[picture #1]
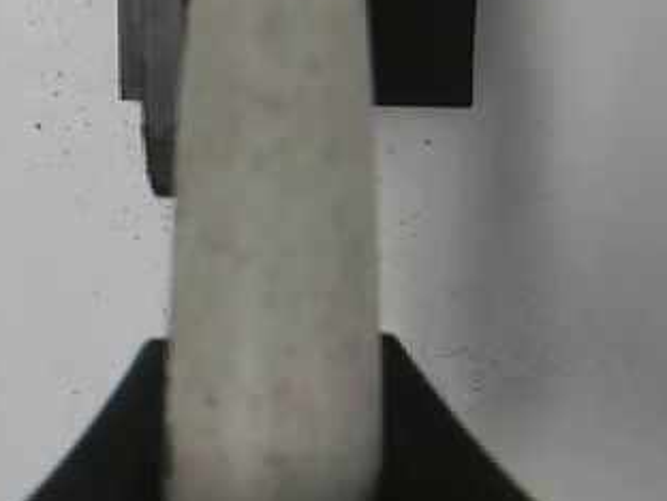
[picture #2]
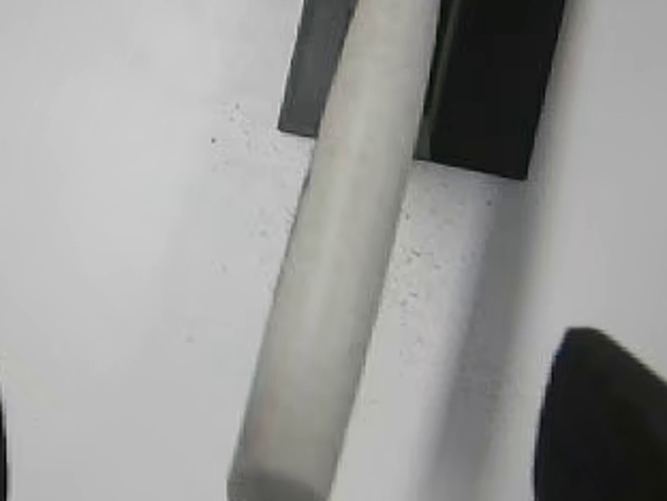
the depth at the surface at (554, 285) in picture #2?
12.9 inches
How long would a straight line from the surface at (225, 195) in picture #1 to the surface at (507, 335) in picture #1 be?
6.9 inches
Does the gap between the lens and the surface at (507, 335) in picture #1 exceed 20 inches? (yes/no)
no
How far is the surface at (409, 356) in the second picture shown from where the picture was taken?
13.1 inches
